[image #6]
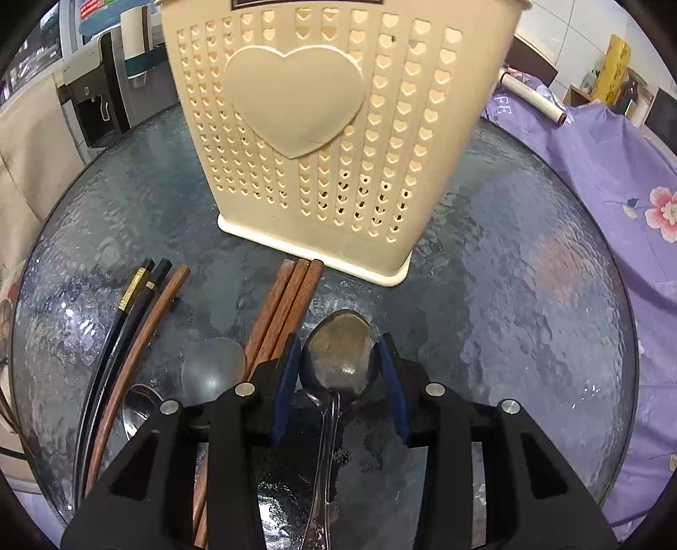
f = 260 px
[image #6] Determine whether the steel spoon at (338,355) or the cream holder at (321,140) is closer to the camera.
The cream holder
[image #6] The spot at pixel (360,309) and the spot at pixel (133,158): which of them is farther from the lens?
The spot at pixel (133,158)
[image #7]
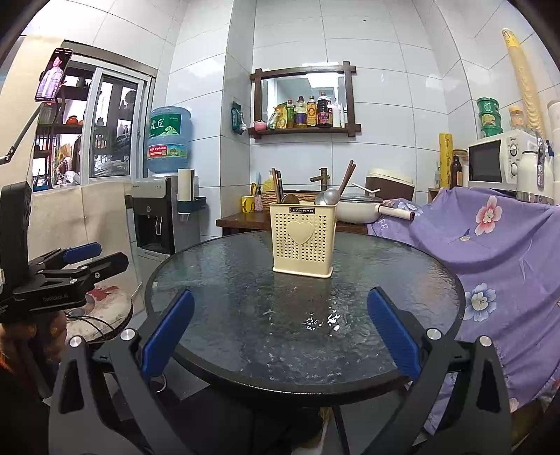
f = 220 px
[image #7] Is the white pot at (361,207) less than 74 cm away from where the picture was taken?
No
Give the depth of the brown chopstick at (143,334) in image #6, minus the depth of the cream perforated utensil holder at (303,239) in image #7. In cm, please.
-33.4 cm
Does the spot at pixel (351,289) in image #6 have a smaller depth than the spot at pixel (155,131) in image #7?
Yes
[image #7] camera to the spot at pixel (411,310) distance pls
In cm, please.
30.1 cm
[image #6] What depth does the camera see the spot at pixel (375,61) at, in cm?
5.9 cm
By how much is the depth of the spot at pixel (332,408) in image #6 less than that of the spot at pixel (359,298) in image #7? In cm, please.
26.3 cm
